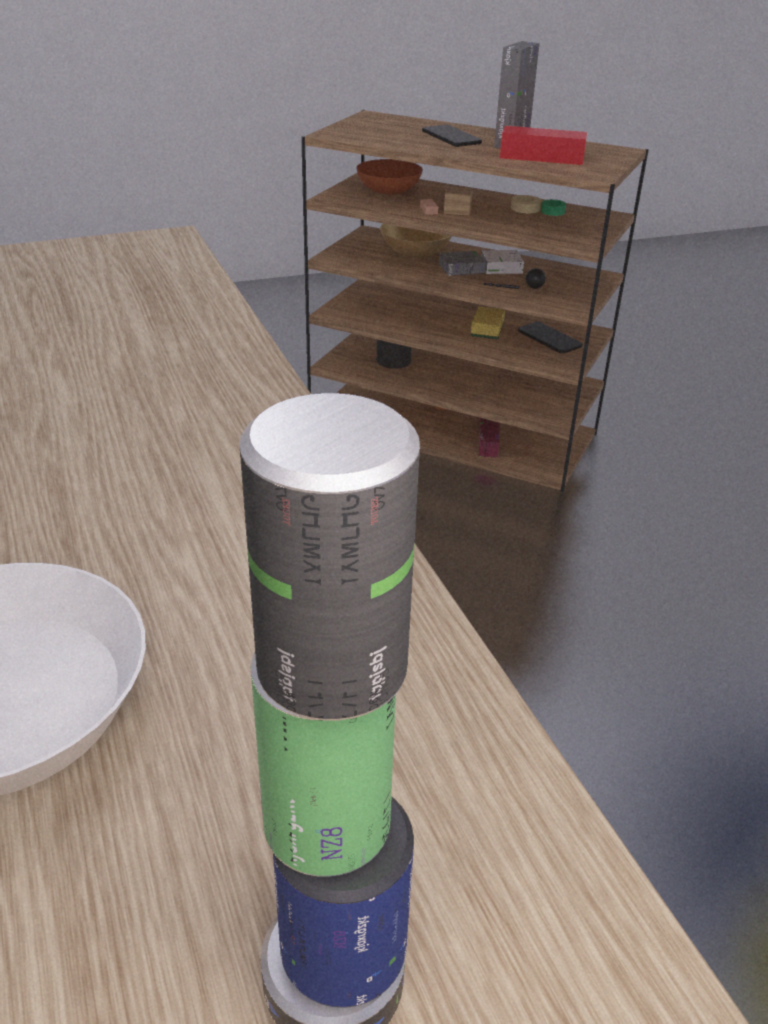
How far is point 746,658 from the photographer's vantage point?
1.686 m

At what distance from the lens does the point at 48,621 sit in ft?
2.679

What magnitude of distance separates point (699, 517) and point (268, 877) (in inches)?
63.97

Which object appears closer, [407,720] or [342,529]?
[342,529]

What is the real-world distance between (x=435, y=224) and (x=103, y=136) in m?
1.287

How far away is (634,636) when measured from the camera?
1.726 m

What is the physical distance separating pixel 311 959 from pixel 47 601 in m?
0.440

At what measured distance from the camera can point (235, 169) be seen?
2855 mm

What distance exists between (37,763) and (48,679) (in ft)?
0.425

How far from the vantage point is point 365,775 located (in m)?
0.426

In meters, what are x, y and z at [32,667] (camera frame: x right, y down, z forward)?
(-0.290, 0.128, 0.771)

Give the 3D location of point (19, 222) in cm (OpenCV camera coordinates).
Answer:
(-106.6, -84.7, 273.3)

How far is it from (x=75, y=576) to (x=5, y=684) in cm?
10.7

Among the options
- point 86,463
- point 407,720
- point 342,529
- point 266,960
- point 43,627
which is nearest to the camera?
point 342,529

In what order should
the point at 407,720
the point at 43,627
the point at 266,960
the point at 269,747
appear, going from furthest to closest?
1. the point at 43,627
2. the point at 407,720
3. the point at 266,960
4. the point at 269,747

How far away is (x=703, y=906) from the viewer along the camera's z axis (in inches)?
50.68

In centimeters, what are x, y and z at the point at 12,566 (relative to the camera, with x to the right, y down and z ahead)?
(-32.3, 4.7, 81.3)

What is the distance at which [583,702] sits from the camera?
158.9 cm

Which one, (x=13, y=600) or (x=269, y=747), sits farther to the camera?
(x=13, y=600)

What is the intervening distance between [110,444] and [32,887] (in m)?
0.559

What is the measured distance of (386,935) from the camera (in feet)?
1.612

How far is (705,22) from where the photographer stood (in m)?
3.096
